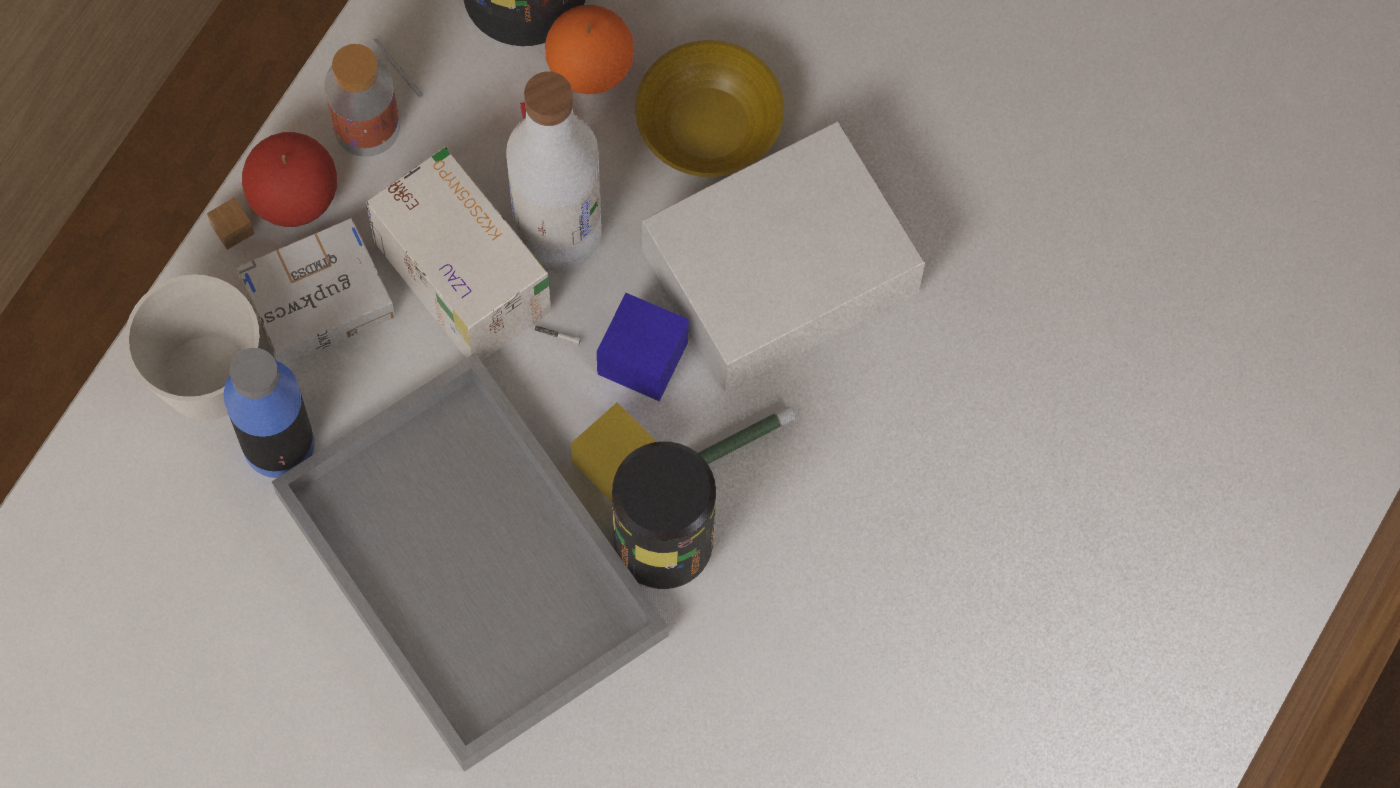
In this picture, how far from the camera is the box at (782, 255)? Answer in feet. The box at (782, 255) lies at roughly 7.3 ft from the camera.
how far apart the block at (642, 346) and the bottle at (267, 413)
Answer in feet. Taking depth into account, the block at (642, 346) and the bottle at (267, 413) are 0.9 ft apart.
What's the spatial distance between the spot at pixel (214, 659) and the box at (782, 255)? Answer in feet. The distance from the spot at pixel (214, 659) to the box at (782, 255) is 1.5 ft.
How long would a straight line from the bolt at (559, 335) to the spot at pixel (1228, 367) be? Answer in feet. The bolt at (559, 335) and the spot at pixel (1228, 367) are 1.5 ft apart.
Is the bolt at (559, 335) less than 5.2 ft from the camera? no
